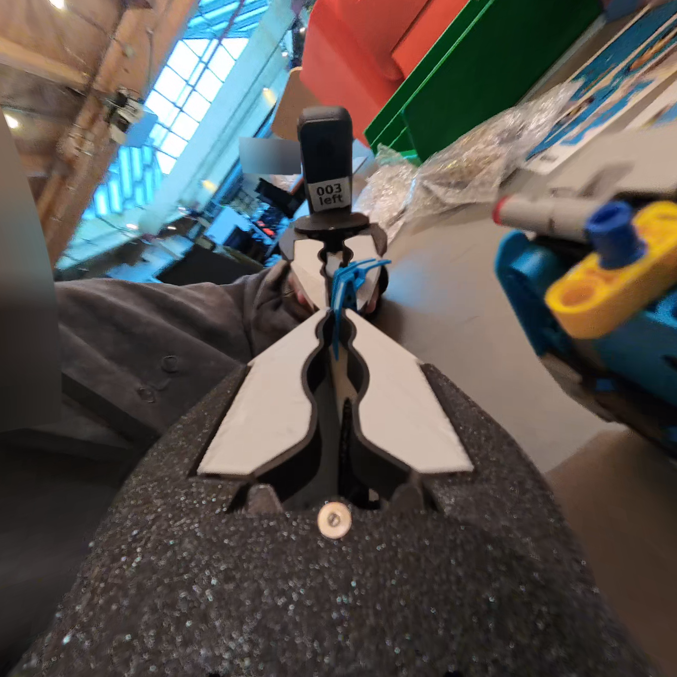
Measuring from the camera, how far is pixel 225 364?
0.356 m

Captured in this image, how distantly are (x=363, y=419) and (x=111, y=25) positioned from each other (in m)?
5.602

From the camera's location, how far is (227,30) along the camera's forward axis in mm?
4661

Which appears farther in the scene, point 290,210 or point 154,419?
point 290,210

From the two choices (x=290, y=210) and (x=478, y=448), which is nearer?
(x=478, y=448)

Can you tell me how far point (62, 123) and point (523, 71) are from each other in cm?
544.7

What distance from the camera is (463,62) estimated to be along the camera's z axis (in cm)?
32.4

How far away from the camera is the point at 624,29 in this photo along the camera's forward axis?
277 mm

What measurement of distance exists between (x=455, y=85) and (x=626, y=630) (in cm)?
46.3

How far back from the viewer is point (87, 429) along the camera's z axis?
0.239 meters

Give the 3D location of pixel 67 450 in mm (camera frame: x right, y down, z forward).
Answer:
(-212, 88, 223)

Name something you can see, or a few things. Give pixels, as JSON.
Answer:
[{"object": "thin blue panel", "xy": [338, 329]}]

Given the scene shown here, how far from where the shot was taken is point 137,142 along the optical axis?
3.756m

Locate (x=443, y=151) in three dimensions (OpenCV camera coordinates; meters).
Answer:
(0.121, -0.216, 0.328)

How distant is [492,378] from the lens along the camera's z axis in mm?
174

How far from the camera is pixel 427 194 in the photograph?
1.071 ft

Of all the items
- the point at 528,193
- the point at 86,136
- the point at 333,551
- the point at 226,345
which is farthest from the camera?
the point at 86,136

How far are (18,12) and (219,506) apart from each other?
475.2 centimetres
